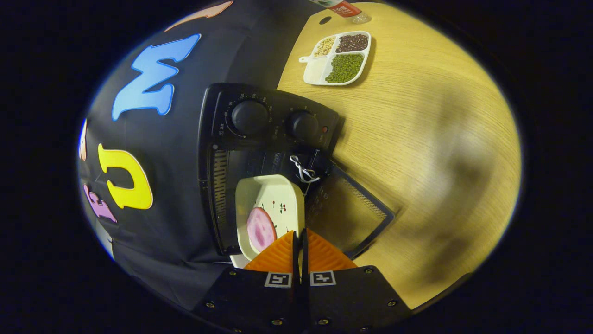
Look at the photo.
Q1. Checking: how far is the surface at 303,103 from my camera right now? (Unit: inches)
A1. It's about 5.8 in away.

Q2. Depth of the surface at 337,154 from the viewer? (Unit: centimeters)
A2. Around 22.2 cm.

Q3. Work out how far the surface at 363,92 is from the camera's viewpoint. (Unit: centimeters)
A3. Roughly 16.9 cm from the viewpoint.

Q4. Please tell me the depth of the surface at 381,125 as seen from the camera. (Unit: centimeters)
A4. Approximately 15.5 cm.

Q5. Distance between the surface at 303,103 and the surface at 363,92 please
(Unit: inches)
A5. Approximately 3.9 in.

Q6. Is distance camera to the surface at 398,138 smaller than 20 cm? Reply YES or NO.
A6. YES

